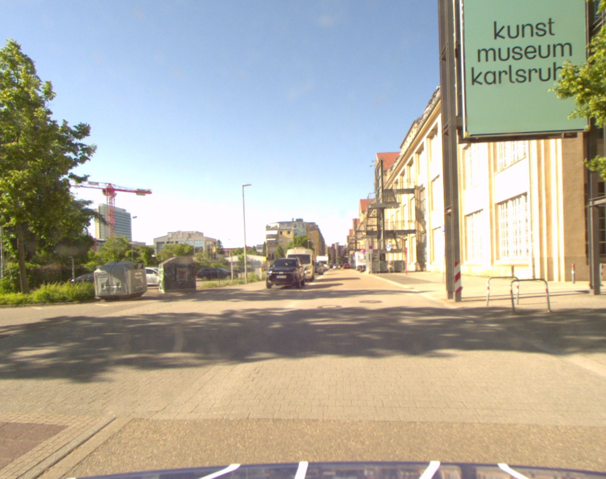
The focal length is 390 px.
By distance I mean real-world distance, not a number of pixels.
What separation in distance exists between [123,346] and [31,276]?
1622 cm

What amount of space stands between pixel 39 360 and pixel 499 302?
13076 mm

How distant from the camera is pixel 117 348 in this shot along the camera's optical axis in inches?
287

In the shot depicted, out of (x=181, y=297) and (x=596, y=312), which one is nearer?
(x=596, y=312)

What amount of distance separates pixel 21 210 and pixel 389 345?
16.3 m

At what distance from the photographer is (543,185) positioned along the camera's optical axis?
1877cm

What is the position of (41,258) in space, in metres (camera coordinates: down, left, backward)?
(2.26, 29.13, -43.33)

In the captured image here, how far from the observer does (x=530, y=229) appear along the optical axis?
19495 mm

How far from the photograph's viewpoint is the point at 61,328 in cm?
951

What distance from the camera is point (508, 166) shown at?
77.1ft

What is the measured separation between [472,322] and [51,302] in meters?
15.8

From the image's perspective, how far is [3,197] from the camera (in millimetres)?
14684

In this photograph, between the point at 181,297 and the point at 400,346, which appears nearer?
the point at 400,346

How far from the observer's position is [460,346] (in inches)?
287

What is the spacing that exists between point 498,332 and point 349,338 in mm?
3430

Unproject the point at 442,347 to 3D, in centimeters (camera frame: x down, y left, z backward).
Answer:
(204, -261, -712)

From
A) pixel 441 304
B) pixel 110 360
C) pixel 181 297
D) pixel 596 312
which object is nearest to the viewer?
pixel 110 360

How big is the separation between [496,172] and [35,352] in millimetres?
25364

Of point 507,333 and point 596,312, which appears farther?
point 596,312

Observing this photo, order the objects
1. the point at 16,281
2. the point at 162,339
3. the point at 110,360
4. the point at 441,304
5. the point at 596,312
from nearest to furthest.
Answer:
the point at 110,360
the point at 162,339
the point at 596,312
the point at 441,304
the point at 16,281

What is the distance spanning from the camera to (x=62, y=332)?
29.3 feet

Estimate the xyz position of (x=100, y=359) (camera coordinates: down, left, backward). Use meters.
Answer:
(2.04, 3.41, -6.43)

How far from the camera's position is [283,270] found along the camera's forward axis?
20.3m
